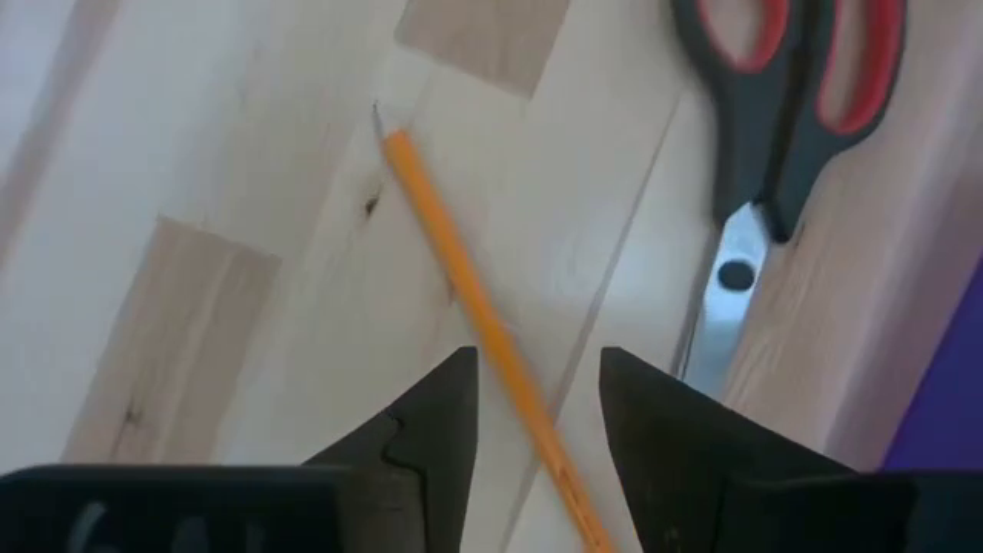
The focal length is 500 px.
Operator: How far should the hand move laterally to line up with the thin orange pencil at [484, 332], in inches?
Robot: Left 0.5 in.
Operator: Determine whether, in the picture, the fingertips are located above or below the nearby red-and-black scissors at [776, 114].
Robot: Below.
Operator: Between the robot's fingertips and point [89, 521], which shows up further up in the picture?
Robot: The robot's fingertips.
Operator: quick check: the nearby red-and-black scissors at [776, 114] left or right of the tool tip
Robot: Right.
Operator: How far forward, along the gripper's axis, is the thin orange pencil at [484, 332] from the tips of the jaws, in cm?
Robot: Approx. 3.9 cm.
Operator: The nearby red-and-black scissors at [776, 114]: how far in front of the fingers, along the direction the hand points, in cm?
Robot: Approx. 6.4 cm.
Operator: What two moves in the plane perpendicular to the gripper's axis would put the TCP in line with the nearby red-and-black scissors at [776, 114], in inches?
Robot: Right 3.0 in and up 2.0 in.
